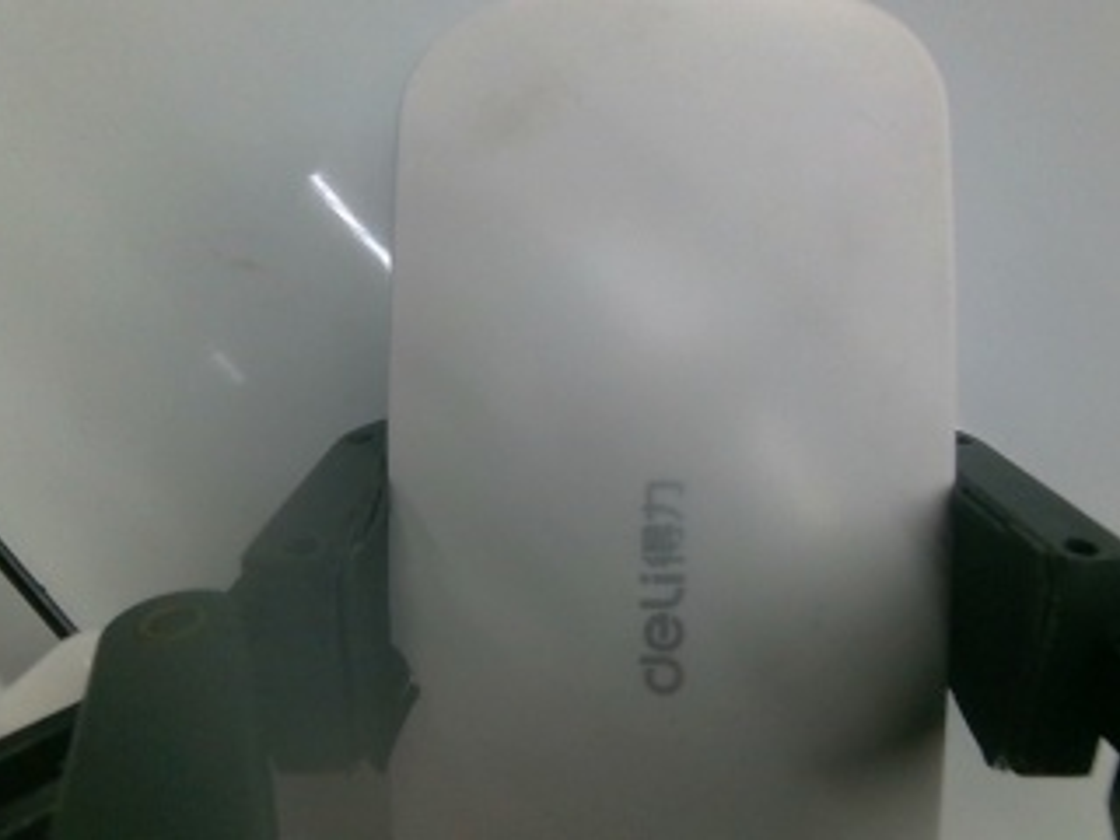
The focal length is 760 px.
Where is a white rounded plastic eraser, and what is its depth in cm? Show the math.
Position in the image: (670, 362)
Endpoints: (393, 420), (953, 420)
Apparent span = 953 - 393 = 560 px
Physical span ≈ 5.6 cm
Depth = focal length * physical span / apparent span = 760 * 5.6 / 560 = 7.6 cm
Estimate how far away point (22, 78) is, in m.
0.110
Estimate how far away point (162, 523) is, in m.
0.112
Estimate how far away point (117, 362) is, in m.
0.111
